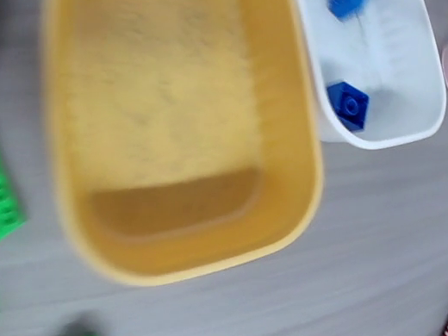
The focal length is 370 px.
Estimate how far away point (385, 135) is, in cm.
28.6
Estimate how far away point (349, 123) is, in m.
0.28
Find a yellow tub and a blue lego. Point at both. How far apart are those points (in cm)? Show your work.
Yellow tub: at (186, 158), depth ~ 25.6 cm
Blue lego: at (349, 102), depth ~ 28.3 cm
Difference across the image ~ 13.5 cm
Depth difference = 28.3 - 25.6 = 2.7 cm
Straight-line distance = sqrt(difference across the image**2 + depth difference**2) = sqrt(13.5**2 + 2.7**2) = 13.8 cm
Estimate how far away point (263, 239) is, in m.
0.23
